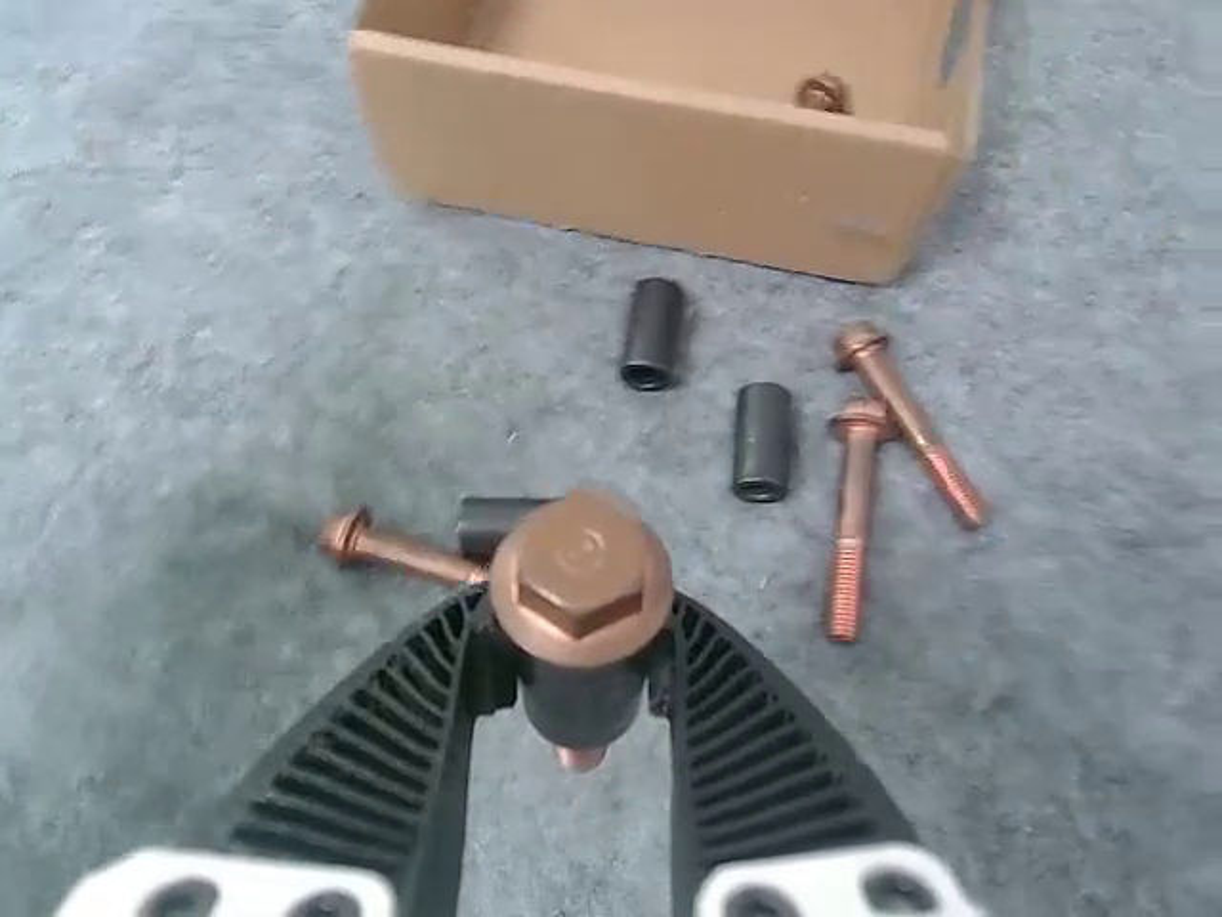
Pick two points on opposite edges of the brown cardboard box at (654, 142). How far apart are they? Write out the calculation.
Real size ≈ 19.5 cm
Opposite edges: (373, 142), (976, 142)
Apparent size = 976 - 373 = 603 px
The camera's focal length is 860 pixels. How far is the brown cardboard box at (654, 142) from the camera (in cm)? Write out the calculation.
Distance from the camera = focal length * real size / apparent size = 860 * 19.5 / 603 = 27.8 cm
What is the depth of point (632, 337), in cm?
28.2
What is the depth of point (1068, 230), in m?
0.32
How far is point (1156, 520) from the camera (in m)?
0.27
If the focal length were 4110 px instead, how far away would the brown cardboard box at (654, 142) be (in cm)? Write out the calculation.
Distance from the camera = focal length * real size / apparent size = 4110 * 19.5 / 603 = 132.9 cm
